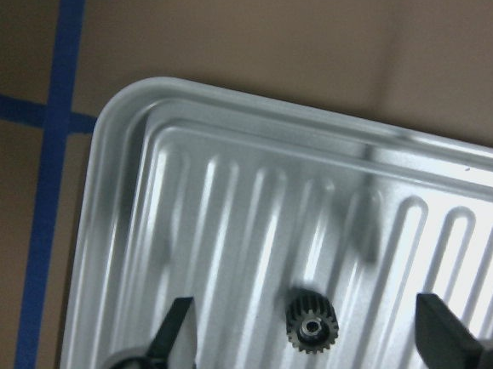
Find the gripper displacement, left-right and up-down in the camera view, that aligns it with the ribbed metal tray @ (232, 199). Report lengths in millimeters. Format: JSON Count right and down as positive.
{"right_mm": -29, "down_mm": -42}

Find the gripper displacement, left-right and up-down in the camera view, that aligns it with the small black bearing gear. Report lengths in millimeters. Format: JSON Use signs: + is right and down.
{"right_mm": 4, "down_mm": 7}

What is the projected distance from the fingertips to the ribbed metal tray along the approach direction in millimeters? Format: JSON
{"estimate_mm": 10}

